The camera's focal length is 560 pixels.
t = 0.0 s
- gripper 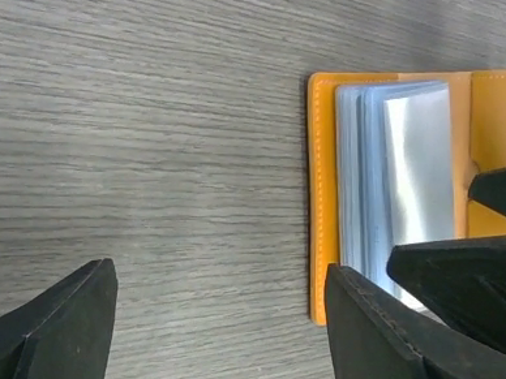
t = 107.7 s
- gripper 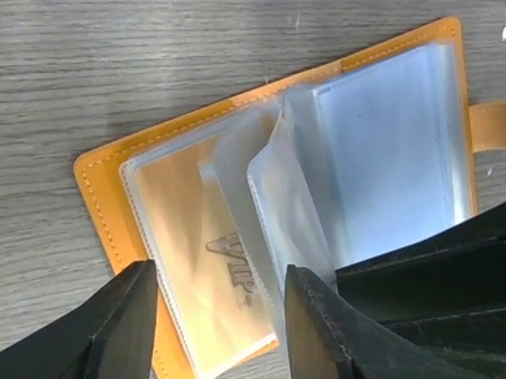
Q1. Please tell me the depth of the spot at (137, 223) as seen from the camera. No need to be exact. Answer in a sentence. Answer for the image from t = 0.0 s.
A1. The estimated depth of the spot at (137, 223) from the camera is 19 cm.

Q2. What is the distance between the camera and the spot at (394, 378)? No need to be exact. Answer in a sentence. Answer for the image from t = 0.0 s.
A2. The camera is separated from the spot at (394, 378) by 9 cm.

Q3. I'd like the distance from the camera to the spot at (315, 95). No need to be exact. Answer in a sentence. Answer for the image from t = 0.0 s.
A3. The distance between the lens and the spot at (315, 95) is 23 cm.

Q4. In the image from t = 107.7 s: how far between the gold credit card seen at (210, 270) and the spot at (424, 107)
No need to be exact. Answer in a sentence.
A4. As the crow flies, the gold credit card seen at (210, 270) to the spot at (424, 107) is 10 cm.

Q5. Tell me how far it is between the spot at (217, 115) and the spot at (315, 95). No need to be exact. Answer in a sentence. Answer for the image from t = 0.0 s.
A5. The vector from the spot at (217, 115) to the spot at (315, 95) has a length of 5 cm.

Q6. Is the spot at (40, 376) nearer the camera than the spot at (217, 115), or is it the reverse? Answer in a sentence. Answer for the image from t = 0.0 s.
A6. Of the two, the spot at (40, 376) and the spot at (217, 115), the one nearest the camera is the spot at (40, 376).

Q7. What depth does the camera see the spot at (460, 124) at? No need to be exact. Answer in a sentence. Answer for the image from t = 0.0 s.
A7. In camera coordinates, the spot at (460, 124) has a depth of 27 cm.

